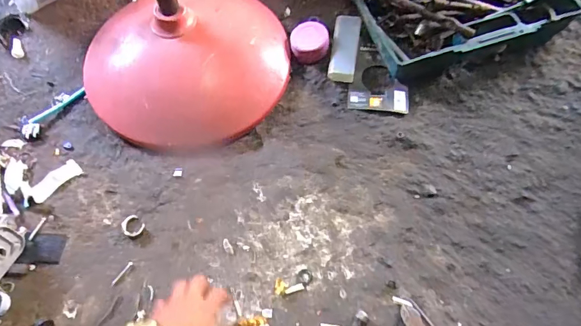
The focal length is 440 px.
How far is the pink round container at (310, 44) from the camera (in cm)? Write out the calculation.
Edges: (309, 20), (309, 64)
Real size ~ 9.0 cm
Size in pixels = 64 - 20 = 44 px
Distance = focal length * real size / size in pixels = 440 * 9.0 / 44 = 90.0 cm
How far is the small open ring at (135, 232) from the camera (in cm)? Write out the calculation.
Edges: (125, 218), (140, 234)
Real size ~ 3.9 cm
Size in pixels = sqrt((140 - 125)**2 + (234 - 218)**2) = 22 px
Distance = focal length * real size / size in pixels = 440 * 3.9 / 22 = 78.0 cm
